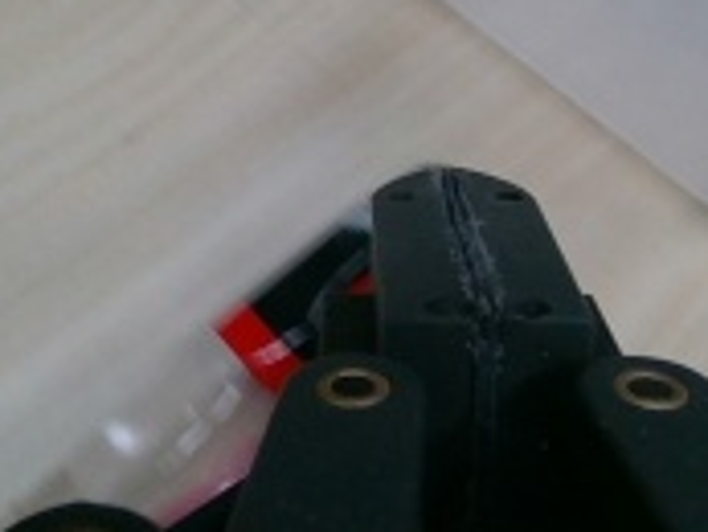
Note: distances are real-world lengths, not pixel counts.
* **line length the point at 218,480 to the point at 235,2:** 12 cm
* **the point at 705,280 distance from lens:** 20 cm
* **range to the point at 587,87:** 21 cm
